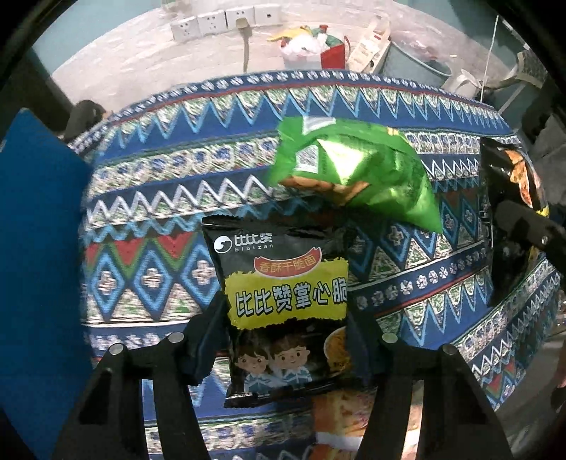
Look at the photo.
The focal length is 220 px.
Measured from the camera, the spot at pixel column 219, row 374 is 4.5 in away.
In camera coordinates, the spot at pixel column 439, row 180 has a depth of 6.6 in.
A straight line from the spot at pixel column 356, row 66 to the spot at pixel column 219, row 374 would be 32.6 in long.
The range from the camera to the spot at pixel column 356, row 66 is 20.6 in.
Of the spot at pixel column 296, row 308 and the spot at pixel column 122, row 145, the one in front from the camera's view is the spot at pixel column 296, row 308.
